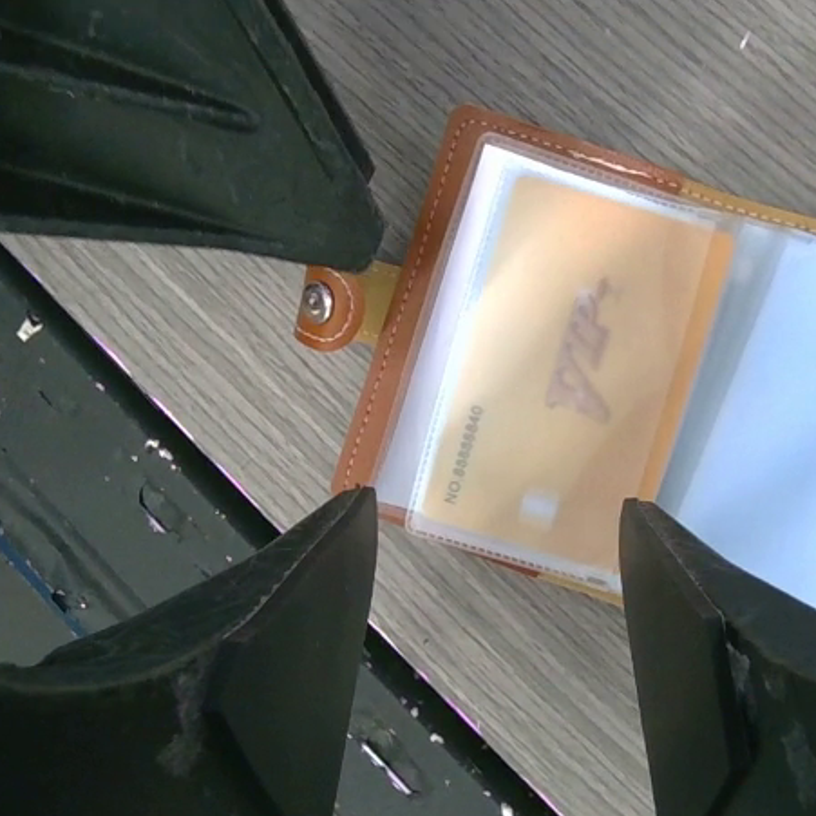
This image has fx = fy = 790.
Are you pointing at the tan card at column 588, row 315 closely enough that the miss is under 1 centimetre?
nope

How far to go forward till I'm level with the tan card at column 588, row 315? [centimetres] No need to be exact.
6 centimetres

